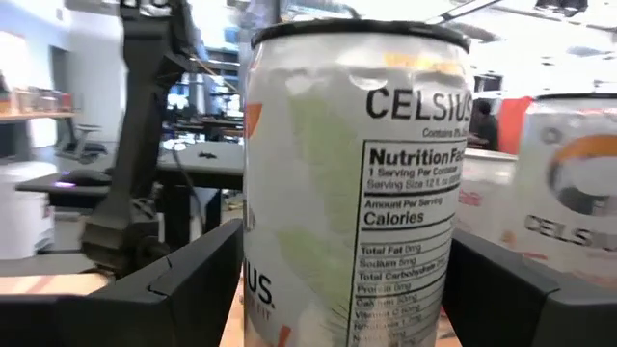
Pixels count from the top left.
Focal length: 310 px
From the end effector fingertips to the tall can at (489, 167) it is 15 cm.
